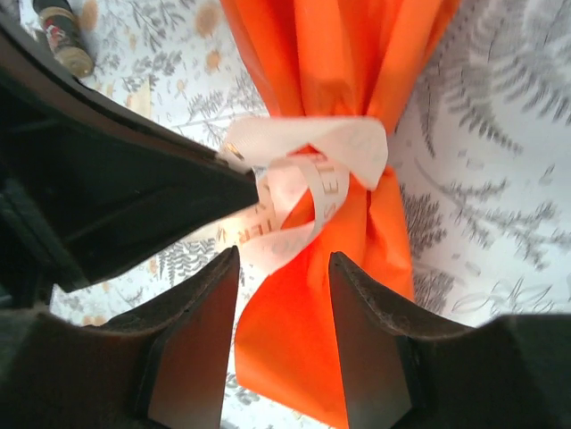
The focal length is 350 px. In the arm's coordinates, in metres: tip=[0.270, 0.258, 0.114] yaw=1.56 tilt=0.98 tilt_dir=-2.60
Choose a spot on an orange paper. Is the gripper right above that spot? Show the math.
Orange paper: at (319, 57)
Where the gripper would land: (336, 244)
Error right in the image ≈ -0.004 m
Error up in the image ≈ 0.092 m
Image right, in the arm's axes = (cos(yaw), sin(yaw)) = (cos(1.56), sin(1.56)) = (0.011, 1.000)
Image up, in the arm's axes = (-sin(yaw), cos(yaw)) = (-1.000, 0.011)
Move = error right * image right + error up * image up = -0.004 * (0.011, 1.000) + 0.092 * (-1.000, 0.011) = (-0.092, -0.003) m
Goal = tip + move = (0.270, 0.258) + (-0.092, -0.003) = (0.178, 0.255) m
Distance to move = sqrt((-0.092)^2 + (-0.003)^2) = 0.092 m
Lined up (within 0.02 m)? 0.092 >= 0.02, so no
